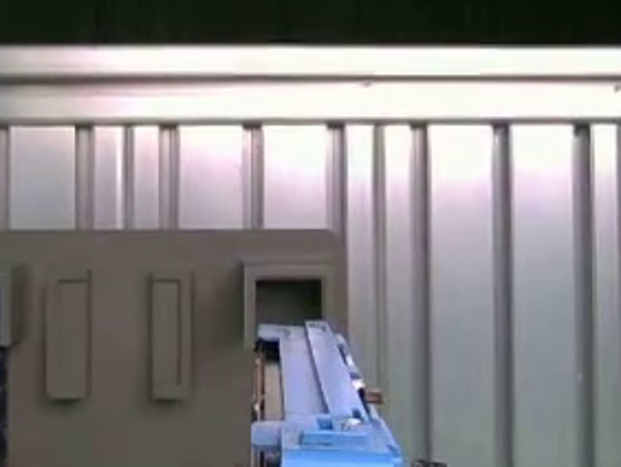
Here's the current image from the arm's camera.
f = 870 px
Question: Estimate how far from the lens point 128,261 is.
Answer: Approx. 0.400 m.

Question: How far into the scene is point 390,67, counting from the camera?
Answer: Approx. 0.415 m.

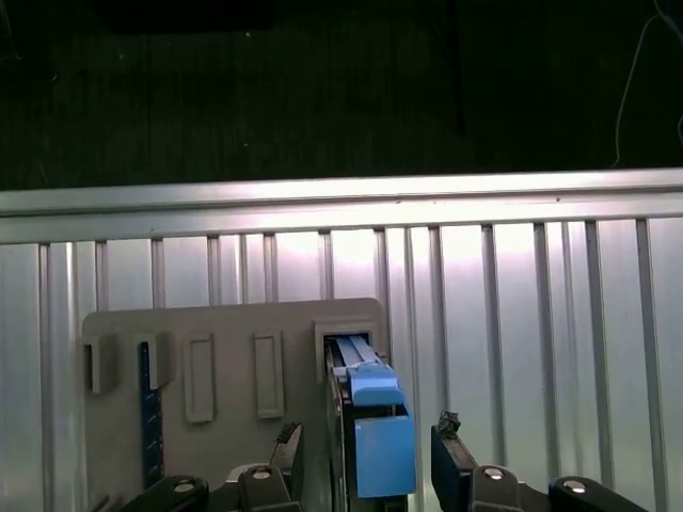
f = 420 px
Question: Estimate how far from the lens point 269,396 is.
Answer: Approx. 0.281 m.

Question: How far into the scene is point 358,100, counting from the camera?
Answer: Approx. 1.147 m.

